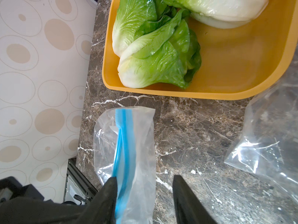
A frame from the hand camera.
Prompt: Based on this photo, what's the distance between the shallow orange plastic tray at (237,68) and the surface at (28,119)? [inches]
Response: Best guess: 26.2 in.

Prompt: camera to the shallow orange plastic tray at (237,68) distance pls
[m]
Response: It's about 0.215 m away.

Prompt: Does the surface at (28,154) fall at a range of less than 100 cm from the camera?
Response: Yes.

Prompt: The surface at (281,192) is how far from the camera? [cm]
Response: Maybe 18.2 cm.

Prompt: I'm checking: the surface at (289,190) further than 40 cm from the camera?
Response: No.

